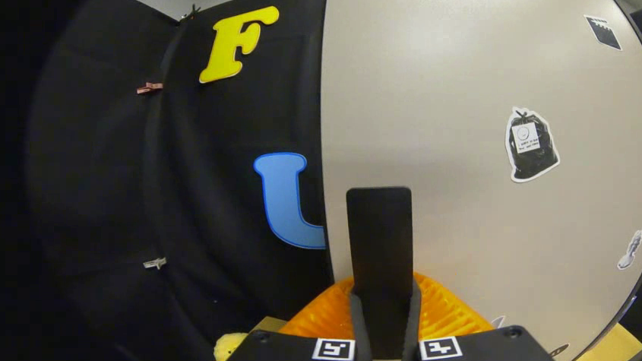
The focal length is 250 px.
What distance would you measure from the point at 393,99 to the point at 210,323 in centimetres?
95.9

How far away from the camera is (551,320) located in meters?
0.113

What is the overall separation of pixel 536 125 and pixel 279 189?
0.596 m

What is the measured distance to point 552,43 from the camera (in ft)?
0.305

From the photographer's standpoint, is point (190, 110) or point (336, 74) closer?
point (336, 74)

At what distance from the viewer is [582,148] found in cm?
9.9

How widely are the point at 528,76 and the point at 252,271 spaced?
807 mm

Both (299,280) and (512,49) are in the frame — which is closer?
(512,49)

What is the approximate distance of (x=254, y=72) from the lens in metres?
0.645

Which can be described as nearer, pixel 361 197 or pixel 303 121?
pixel 361 197

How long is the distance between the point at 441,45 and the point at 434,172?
0.337ft

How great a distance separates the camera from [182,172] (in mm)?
720

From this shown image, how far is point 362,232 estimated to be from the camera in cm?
11.8

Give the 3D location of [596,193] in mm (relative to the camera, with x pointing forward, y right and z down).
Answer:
(96, 195, 15)

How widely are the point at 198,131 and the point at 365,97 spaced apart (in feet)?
2.308

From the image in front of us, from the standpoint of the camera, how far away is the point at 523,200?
121 millimetres

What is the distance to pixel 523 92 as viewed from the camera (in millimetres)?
113

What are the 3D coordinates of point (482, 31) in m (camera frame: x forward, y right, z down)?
(0.117, 0.105, -0.122)

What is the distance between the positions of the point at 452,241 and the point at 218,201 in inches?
27.35

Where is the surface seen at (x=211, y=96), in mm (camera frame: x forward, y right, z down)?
(686, -359, -285)

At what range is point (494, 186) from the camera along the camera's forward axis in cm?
12.8
